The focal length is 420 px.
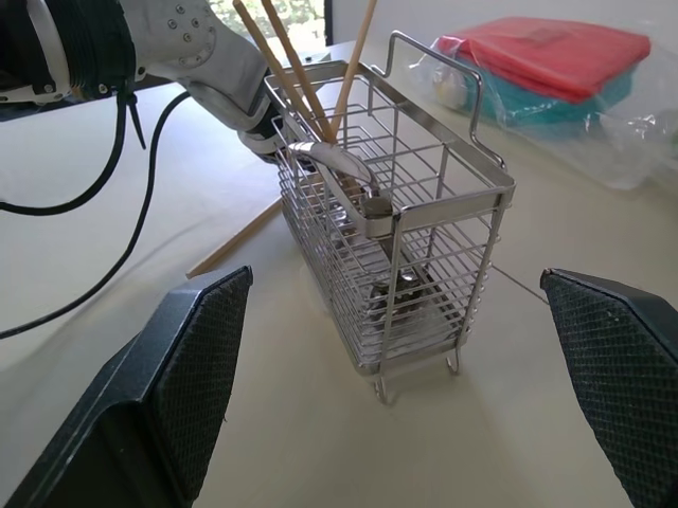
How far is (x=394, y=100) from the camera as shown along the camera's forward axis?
10.66 inches

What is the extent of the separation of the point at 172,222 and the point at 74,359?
6.43 inches

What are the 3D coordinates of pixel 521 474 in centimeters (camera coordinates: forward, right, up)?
(22.8, 10.4, -12.3)

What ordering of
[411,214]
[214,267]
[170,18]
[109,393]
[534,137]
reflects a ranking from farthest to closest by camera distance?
1. [534,137]
2. [214,267]
3. [170,18]
4. [411,214]
5. [109,393]

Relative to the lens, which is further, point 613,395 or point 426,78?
point 426,78

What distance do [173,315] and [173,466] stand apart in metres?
0.024

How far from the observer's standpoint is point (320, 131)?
0.889ft

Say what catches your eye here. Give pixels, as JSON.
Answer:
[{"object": "metal spoon", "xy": [351, 175]}]

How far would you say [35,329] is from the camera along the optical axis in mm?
323

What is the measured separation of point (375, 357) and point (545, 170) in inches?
14.03

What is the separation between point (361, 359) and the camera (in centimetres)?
26.2

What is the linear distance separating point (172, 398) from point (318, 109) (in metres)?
0.224

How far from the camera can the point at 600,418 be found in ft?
0.254

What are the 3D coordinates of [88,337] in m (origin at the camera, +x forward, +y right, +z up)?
(0.318, -0.189, -0.065)

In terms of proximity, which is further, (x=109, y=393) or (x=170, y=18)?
(x=170, y=18)

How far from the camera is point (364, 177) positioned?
0.633 feet

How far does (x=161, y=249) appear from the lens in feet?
1.286

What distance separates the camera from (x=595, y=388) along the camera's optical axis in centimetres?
7.9
